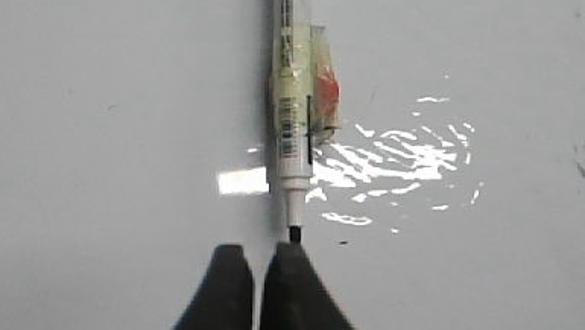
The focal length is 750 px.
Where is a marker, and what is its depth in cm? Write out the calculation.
Position in the image: (292, 63)
Edge pixels: (272, 74), (313, 74)
Apparent size = 313 - 272 = 41 px
Physical size: about 1.7 cm
Depth = focal length * physical size / apparent size = 750 * 1.7 / 41 = 31.1 cm
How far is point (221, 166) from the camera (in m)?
0.313
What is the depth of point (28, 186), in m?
0.303
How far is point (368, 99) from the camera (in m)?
0.325
